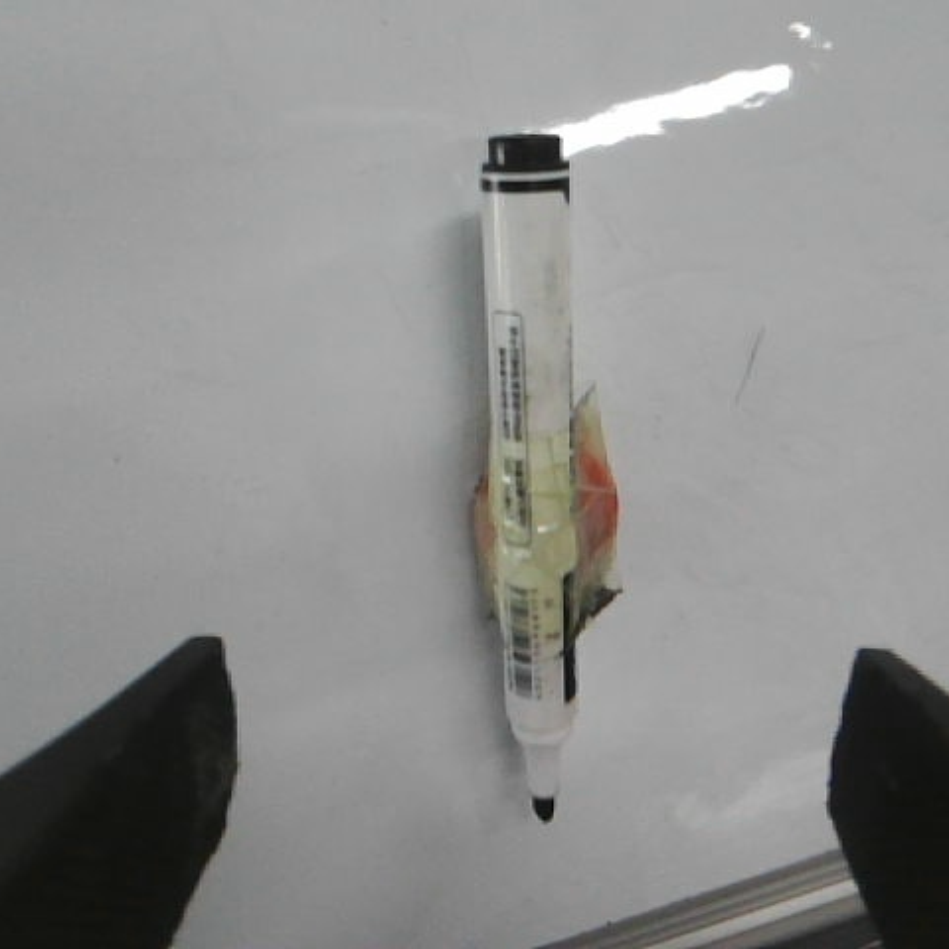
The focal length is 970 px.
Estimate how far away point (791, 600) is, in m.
0.219
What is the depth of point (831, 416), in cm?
20.9
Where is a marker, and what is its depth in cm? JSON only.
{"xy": [526, 172], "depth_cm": 15.7}
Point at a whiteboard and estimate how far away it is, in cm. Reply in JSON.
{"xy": [874, 222], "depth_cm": 19.9}
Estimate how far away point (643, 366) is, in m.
0.199
